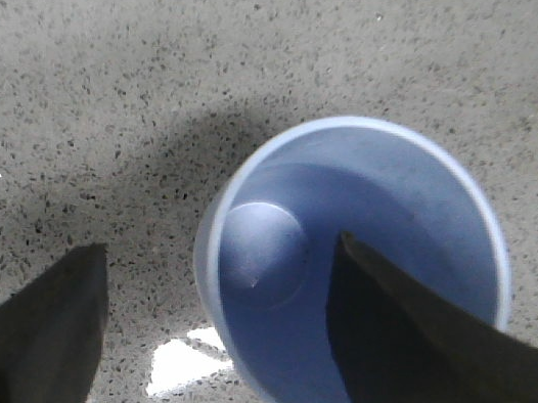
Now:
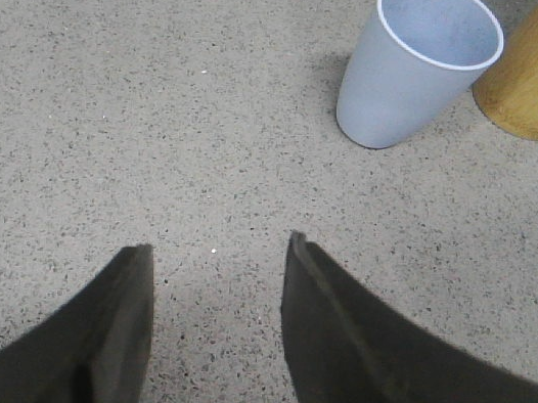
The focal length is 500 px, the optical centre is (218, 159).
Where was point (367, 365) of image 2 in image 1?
on the gripper
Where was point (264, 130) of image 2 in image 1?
hidden
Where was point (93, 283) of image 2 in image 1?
on the gripper
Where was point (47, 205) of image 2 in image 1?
hidden
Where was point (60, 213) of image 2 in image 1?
hidden
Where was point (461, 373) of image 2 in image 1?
on the gripper
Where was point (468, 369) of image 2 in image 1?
on the gripper
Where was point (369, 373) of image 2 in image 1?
on the gripper
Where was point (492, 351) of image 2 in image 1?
out of view
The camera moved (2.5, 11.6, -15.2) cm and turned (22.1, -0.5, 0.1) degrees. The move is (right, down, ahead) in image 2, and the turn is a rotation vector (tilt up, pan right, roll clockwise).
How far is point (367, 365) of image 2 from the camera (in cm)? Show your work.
In image 1: it moves with the camera, so can't triangulate
Estimated depth ~ 7.3 cm
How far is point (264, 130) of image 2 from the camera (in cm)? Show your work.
In image 1: hidden, so can't triangulate
Estimated depth ~ 37.1 cm
